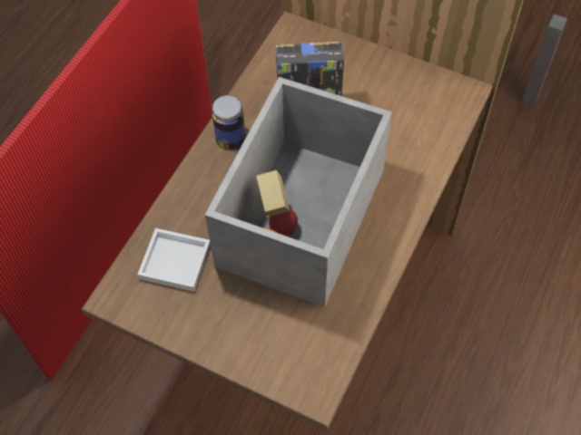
Distance of the box seen at (x=272, y=193) from the lens in meters? Return JSON.
Answer: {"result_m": 1.83}
depth from camera for the spot at pixel (x=139, y=420)
Answer in meters. Return JSON.
Answer: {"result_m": 2.49}
The spot at pixel (x=260, y=214) and the jar seen at (x=228, y=122): distance in meters? Return JSON.
Answer: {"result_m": 0.22}
Please report the distance between the lens and the tray seen at (x=174, y=259). Answer in meters. Return JSON.
Answer: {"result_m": 1.90}
Say the depth of the jar seen at (x=228, y=122). Answer in meters. Return JSON.
Answer: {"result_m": 1.97}
